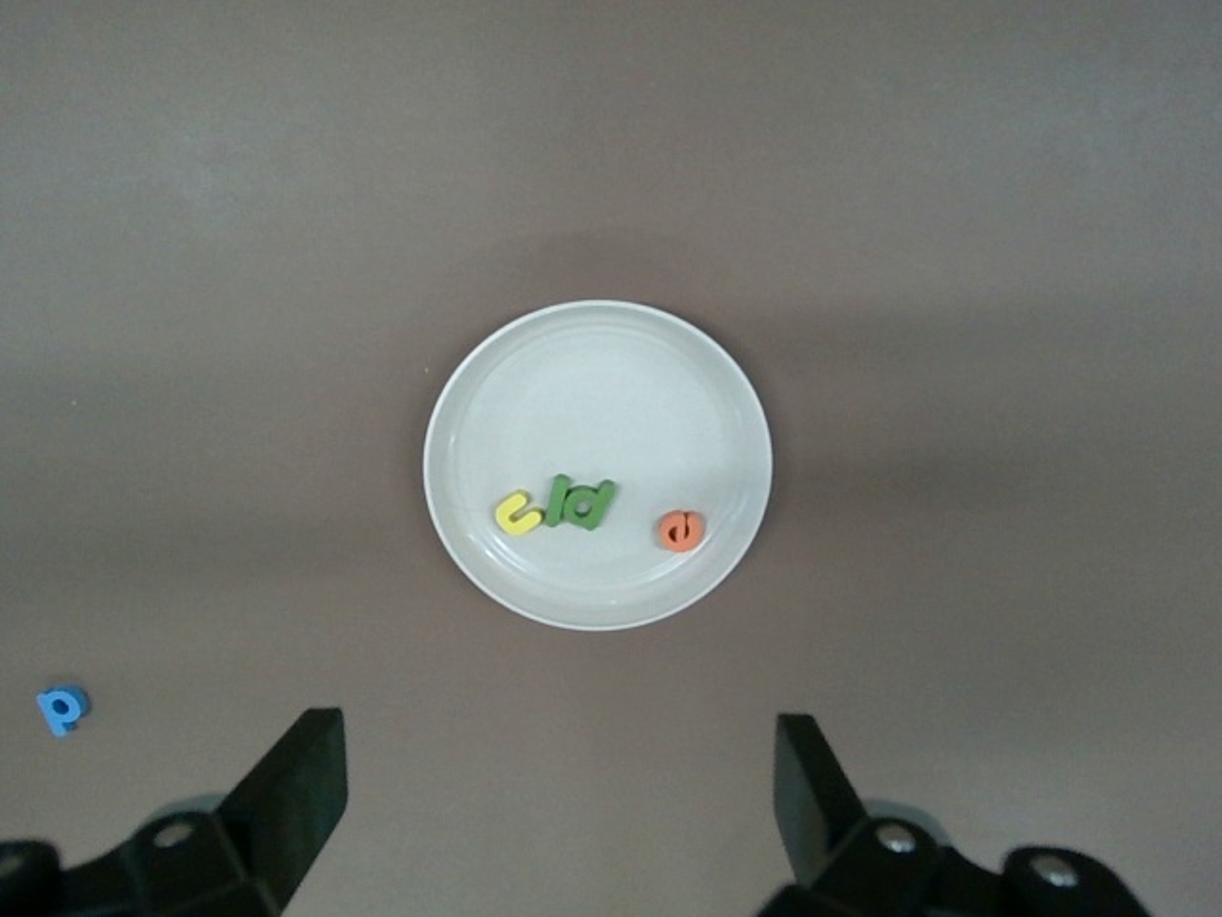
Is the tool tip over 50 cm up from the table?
nope
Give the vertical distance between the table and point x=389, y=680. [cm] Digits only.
0.0
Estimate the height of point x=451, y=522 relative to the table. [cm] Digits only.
2.1
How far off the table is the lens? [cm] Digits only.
42.5
